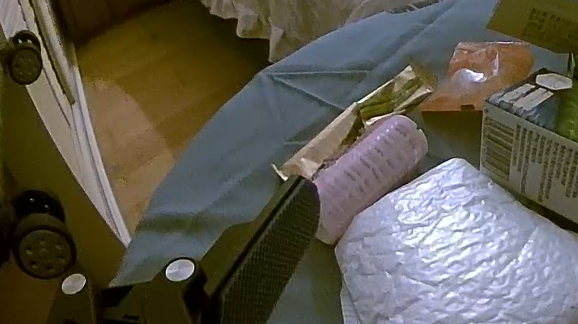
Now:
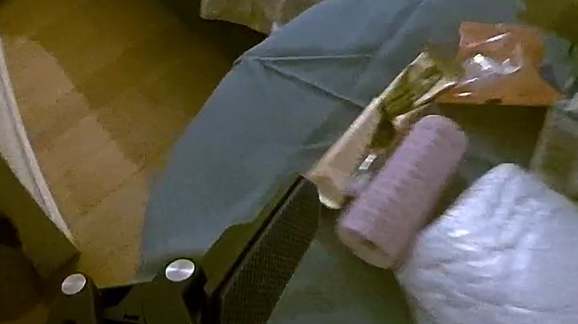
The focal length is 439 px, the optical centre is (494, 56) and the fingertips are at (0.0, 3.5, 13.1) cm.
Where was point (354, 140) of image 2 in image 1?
[328, 137]
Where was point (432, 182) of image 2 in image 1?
[385, 172]
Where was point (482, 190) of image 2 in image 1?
[423, 179]
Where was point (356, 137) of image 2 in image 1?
[331, 135]
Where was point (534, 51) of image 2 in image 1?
[518, 63]
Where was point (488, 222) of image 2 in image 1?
[415, 204]
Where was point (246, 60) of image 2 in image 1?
[260, 76]
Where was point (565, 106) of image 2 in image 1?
[498, 99]
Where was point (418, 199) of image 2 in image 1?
[366, 185]
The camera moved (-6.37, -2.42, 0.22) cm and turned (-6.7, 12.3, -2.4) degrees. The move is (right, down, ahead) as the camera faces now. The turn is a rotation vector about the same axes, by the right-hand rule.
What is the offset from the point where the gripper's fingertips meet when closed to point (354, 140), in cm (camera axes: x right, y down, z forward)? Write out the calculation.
Same point in image 1: (328, 137)
Lens distortion: large, but it has little effect on this depth
With the camera's turn undone = (328, 137) rotated by (6.7, -12.3, 2.4) degrees = (210, 81)
Shift in x = 210 − 354 = -144 px
Pixels from centre = 210 − 494 = -284 px
Depth = (focal length × move right − pixels from centre × move ahead) ÷ shift = (439 × (-6.37) − (-284) × 0.22) ÷ (-144) = (-2796.43 − (-62.48)) ÷ (-144) = -2733.95 ÷ (-144) = 19.0 cm
Right of the camera ≈ -6.4 cm
Down from the camera ≈ 3.8 cm
From the fingertips = (right, down, depth) − fingertips = (-6.4, 3.8, 19.0) − (0.0, 3.5, 13.1) = (-6.4, 0.3, 5.9) cm
Between the fingers? no
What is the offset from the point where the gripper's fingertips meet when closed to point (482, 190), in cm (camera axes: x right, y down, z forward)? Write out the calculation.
Same point in image 1: (423, 179)
Lens distortion: small
With the camera's turn undone = (423, 179) rotated by (6.7, -12.3, 2.4) degrees = (320, 126)
Shift in x = 320 − 482 = -162 px
Pixels from centre = 320 − 494 = -174 px
Depth = (focal length × move right − pixels from centre × move ahead) ÷ shift = (439 × (-6.37) − (-174) × 0.22) ÷ (-162) = (-2796.43 − (-38.28)) ÷ (-162) = -2758.15 ÷ (-162) = 17.0 cm
Right of the camera ≈ -0.5 cm
Down from the camera ≈ 5.4 cm
From the fingertips = (right, down, depth) − fingertips = (-0.5, 5.4, 17.0) − (0.0, 3.5, 13.1) = (-0.5, 1.9, 3.9) cm
Between the fingers? no
